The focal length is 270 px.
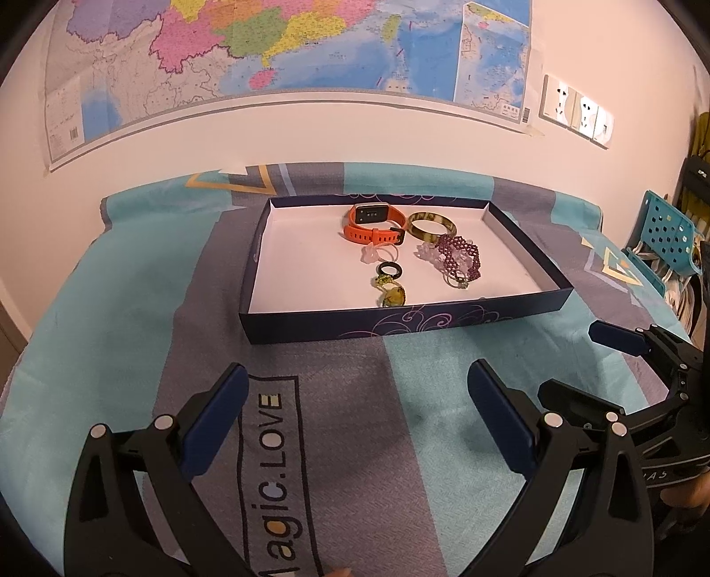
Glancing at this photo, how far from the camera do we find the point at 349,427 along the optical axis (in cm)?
14.5

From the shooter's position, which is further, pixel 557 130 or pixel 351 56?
pixel 557 130

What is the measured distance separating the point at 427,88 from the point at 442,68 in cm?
4.4

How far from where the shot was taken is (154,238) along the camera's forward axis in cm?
28.7

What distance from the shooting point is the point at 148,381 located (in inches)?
5.74

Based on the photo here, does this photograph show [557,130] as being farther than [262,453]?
Yes

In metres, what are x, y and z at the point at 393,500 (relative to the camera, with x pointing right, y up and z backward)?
(0.020, -0.115, -0.112)

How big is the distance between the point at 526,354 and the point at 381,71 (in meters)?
0.38

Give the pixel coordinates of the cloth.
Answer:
[111, 355]

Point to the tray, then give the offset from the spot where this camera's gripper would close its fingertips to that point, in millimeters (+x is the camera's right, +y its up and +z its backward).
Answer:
(400, 322), offset (31, 10, -59)

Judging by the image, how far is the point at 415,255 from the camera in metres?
0.28

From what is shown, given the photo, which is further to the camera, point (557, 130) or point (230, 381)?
point (557, 130)

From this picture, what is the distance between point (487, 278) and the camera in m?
0.26

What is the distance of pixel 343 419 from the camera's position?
149 mm

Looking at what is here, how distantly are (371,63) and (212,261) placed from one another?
326 millimetres

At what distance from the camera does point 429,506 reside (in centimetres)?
10.9

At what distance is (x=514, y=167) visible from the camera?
401 millimetres

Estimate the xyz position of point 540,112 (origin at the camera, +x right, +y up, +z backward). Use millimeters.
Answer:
(326, 310, -326)

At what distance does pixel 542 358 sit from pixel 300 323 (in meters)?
0.20
